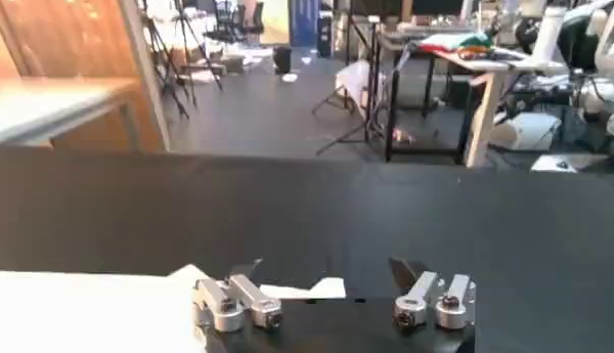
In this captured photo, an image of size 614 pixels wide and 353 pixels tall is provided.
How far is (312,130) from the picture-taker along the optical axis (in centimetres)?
317.9

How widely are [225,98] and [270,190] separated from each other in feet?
12.83

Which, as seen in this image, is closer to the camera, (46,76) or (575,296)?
(575,296)

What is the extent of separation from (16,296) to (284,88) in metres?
4.47

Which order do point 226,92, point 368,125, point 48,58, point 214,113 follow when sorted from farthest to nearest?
point 226,92
point 214,113
point 368,125
point 48,58

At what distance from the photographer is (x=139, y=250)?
1.229ft

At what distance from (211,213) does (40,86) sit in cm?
111.7

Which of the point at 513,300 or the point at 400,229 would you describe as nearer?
the point at 513,300

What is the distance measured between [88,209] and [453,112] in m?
3.67

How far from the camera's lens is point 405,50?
6.604 ft

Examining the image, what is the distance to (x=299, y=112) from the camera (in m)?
3.66

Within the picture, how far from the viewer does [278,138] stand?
301.2cm

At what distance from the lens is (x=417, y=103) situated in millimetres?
3657

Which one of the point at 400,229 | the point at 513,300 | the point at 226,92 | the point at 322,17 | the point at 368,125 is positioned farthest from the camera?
the point at 322,17

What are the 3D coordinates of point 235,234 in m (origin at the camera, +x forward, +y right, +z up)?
(0.396, -0.084, -0.069)

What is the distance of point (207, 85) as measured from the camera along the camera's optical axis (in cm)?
477.9

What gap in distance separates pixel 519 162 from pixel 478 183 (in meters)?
2.28

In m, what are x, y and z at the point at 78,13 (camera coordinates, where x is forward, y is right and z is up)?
(1.274, -0.861, 0.611)

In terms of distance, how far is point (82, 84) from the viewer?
3.756 feet

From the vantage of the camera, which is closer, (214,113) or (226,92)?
(214,113)

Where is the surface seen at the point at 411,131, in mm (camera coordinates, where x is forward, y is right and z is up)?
(3013, 950, 406)

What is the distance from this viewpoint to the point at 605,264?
0.34 meters

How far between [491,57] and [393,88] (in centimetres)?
82.8
